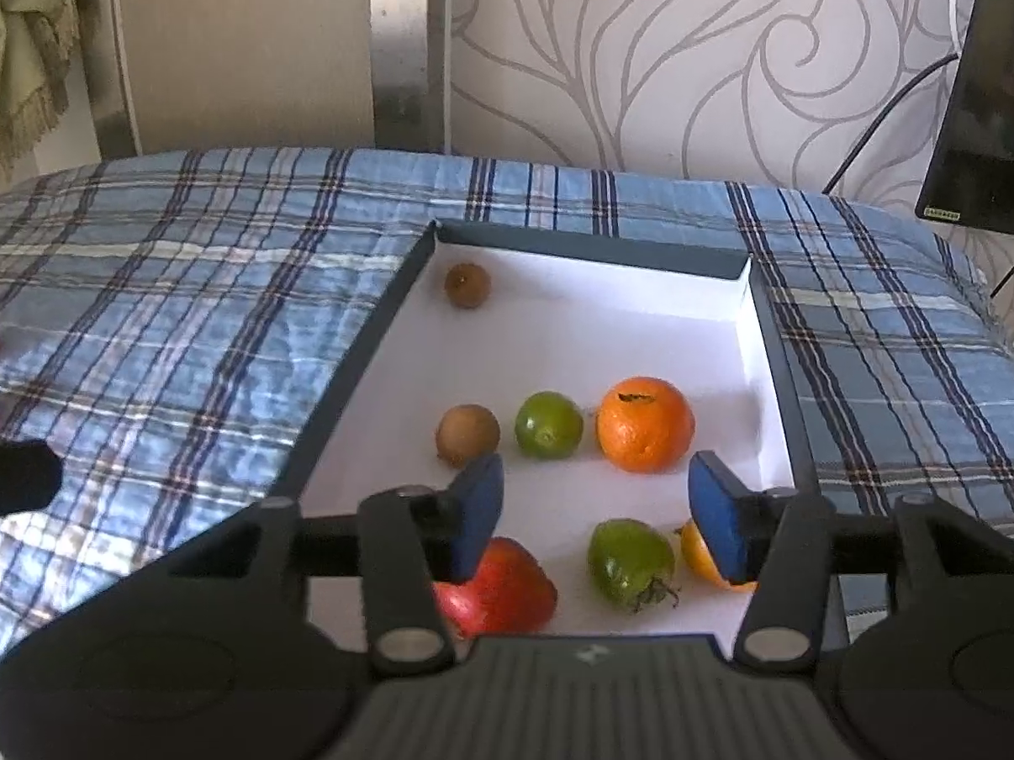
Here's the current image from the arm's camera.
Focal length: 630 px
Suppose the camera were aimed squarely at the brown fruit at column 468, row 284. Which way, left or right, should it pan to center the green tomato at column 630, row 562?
Right.
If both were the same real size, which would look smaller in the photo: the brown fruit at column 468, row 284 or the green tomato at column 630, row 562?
The brown fruit.
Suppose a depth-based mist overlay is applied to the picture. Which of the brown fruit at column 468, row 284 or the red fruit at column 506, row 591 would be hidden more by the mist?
The brown fruit.
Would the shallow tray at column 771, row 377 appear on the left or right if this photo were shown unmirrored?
Right.
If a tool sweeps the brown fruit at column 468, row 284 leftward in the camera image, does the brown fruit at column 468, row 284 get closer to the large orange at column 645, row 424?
No.
